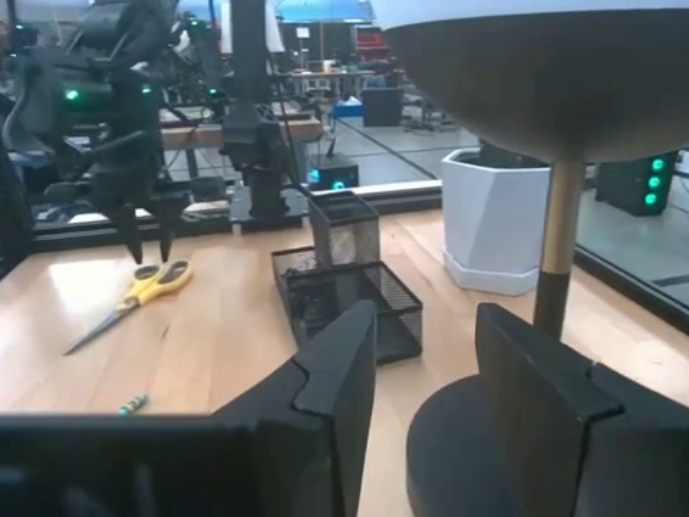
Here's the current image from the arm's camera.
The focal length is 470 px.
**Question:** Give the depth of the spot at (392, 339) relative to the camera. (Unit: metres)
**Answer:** 0.431 metres

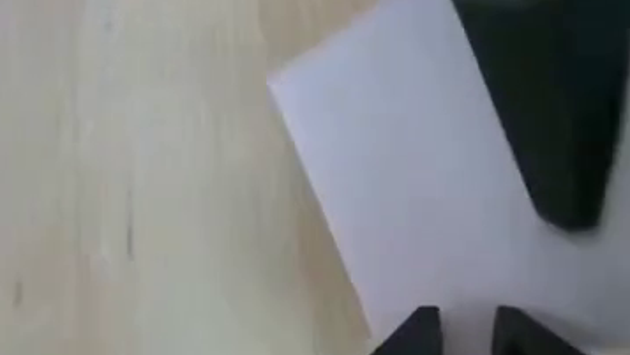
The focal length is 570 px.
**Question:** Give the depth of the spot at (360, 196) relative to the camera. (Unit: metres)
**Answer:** 0.105 metres

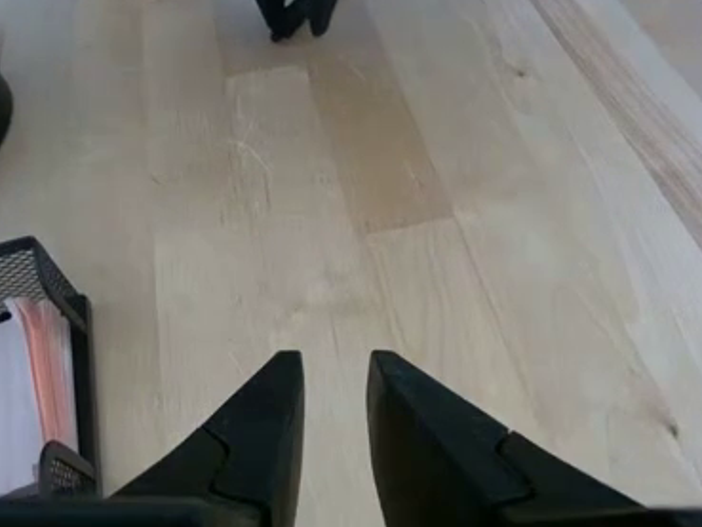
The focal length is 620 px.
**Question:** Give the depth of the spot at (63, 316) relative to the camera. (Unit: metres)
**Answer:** 0.243 metres

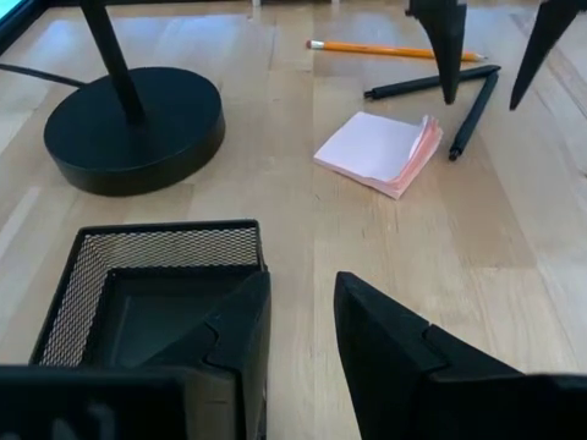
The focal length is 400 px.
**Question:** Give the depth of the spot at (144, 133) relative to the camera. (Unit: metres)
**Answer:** 0.305 metres

